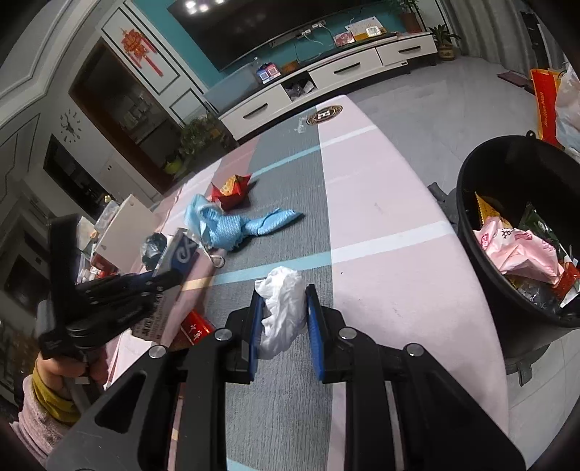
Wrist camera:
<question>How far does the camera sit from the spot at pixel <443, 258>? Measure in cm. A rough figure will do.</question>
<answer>Approximately 14 cm.</answer>
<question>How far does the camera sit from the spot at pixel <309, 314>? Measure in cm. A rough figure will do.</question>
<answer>Approximately 10 cm.</answer>
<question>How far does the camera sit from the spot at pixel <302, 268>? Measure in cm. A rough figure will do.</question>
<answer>Approximately 21 cm.</answer>
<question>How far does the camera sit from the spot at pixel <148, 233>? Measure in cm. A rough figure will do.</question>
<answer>Approximately 53 cm.</answer>
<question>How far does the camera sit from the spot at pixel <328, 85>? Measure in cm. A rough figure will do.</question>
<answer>Approximately 148 cm.</answer>
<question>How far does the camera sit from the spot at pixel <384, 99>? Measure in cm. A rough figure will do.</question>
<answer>Approximately 122 cm.</answer>
